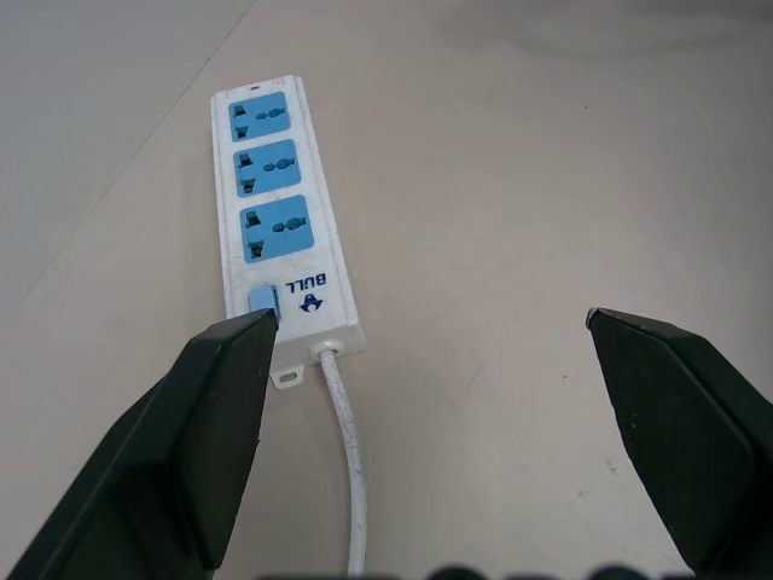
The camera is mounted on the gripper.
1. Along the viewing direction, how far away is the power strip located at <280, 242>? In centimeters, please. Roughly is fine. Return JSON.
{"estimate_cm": 22}
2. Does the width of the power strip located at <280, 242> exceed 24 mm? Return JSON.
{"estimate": true}
